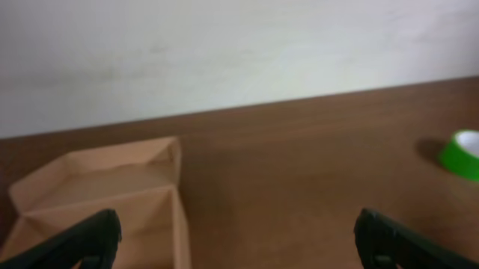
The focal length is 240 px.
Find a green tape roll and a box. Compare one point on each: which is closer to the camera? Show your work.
Green tape roll: at (459, 155), depth ≈ 44.8 cm
Box: at (120, 178), depth ≈ 40.5 cm
Comparison: 40.5 < 44.8
Answer: box
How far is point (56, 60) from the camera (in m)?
0.485
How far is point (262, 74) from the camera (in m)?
0.598
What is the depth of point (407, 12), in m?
0.564
